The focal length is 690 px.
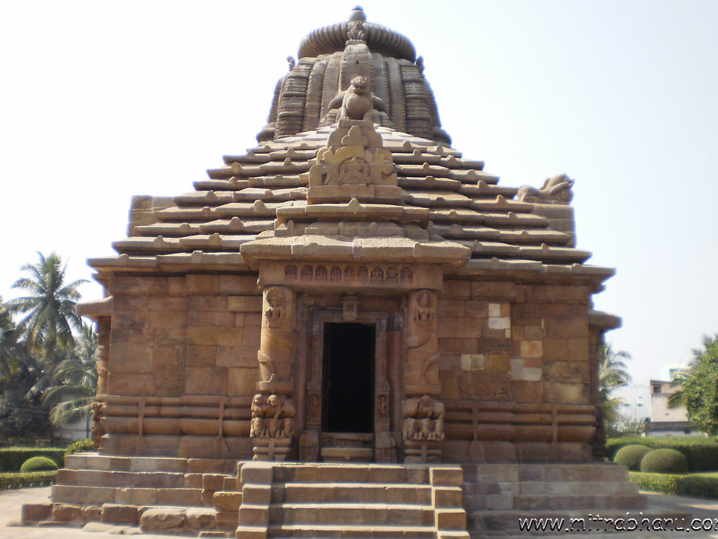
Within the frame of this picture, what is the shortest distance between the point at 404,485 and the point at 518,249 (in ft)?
18.2

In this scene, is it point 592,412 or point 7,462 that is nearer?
point 592,412

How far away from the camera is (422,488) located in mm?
9871

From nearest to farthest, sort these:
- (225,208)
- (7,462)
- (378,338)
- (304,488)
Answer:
(304,488)
(378,338)
(225,208)
(7,462)

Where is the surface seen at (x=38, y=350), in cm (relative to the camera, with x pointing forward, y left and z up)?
(4320, 2003, -507)

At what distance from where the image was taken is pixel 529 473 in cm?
1141

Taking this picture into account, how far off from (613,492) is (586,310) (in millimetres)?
3490

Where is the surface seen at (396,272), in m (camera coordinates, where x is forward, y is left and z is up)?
(11.43, -0.62, -0.05)

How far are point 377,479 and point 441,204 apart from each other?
21.5 feet

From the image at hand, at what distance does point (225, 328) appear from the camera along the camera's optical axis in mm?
12726

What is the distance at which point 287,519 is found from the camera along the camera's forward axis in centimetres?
944

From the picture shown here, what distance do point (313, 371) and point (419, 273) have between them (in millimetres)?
2532

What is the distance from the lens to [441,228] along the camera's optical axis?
14.0 m

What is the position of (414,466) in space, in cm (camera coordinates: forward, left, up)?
(1030, -83, -295)

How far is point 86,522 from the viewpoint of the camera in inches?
448

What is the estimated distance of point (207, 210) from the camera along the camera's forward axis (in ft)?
48.0

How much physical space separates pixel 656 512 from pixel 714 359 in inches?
832

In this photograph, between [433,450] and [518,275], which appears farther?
[518,275]

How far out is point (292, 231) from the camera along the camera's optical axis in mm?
12216

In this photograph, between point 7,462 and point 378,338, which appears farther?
point 7,462

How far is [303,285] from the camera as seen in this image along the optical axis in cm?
1141

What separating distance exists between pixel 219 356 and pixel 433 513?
199 inches

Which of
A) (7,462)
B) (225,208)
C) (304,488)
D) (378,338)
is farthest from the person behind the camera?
(7,462)
